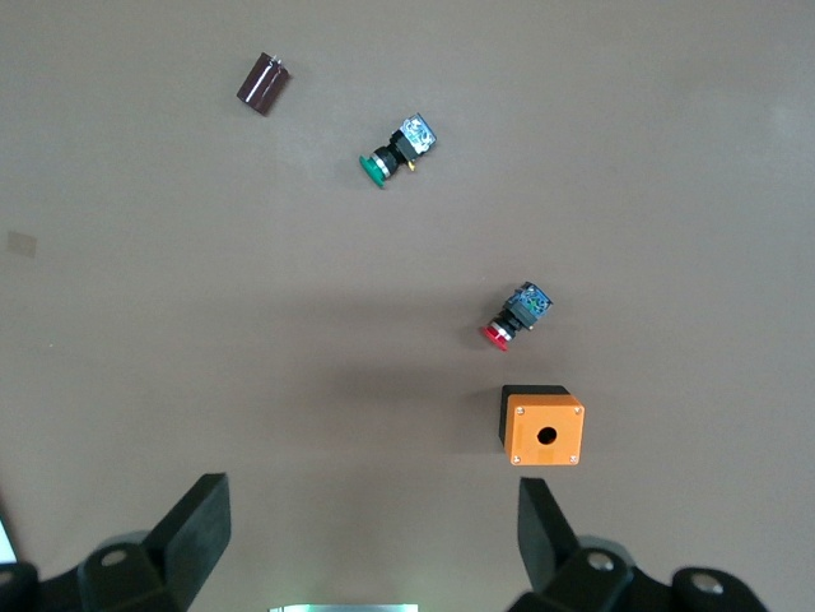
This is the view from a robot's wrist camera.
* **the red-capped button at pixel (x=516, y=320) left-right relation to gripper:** Right.
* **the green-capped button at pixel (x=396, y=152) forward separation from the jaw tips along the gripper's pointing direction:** 368 mm.
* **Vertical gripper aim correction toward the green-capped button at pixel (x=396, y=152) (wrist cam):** Up.
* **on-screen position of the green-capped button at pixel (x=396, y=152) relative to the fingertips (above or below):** Above.
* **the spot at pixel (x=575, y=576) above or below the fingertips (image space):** Below.
